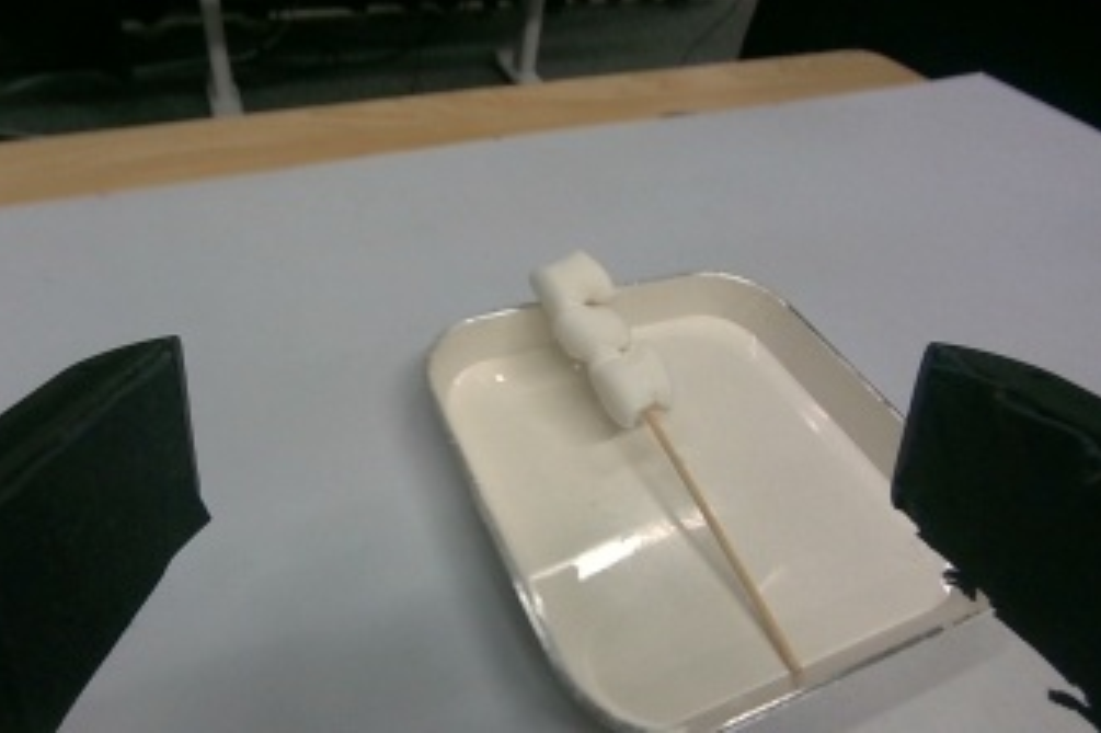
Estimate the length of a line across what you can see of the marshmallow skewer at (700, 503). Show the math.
Real size ≈ 14.6 cm
Edge pixels: (556, 263), (801, 672)
Size in pixels = √((801 − 556)² + (672 − 263)²) = 477 px
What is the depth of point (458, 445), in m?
0.216
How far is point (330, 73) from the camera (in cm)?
180.1
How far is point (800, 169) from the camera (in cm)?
39.5
